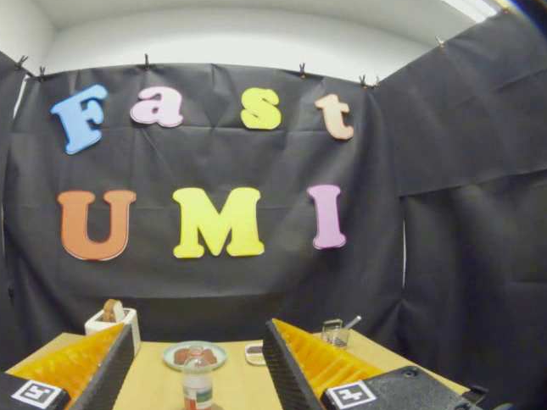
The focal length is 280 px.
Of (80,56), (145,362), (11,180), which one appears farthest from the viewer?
(80,56)

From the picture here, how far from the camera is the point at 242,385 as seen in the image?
1.849ft

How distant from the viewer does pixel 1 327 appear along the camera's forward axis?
560mm

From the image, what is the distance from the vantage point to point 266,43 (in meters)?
1.40

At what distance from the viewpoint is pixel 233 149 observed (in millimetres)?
1131

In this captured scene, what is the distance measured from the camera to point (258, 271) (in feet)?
3.39

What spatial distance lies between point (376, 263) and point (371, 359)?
577mm

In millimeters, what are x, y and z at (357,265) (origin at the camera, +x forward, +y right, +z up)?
(1185, 388, -297)

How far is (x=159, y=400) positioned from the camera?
0.44m

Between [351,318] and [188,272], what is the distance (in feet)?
2.47

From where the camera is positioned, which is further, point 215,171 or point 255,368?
point 215,171

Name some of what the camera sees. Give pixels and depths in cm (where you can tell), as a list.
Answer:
- pale plate [170, 359]: 66.0 cm
- white box [114, 320]
- small dish [254, 352]: 77.5 cm
- clear glass [335, 332]

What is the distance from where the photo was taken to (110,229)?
2.966 ft

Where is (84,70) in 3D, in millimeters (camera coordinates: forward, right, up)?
(1010, -884, 824)

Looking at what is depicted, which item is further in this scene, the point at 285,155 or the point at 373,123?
the point at 373,123

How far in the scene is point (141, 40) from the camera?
3.915 feet

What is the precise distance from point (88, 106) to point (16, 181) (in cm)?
51.4

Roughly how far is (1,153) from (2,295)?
2.277 ft
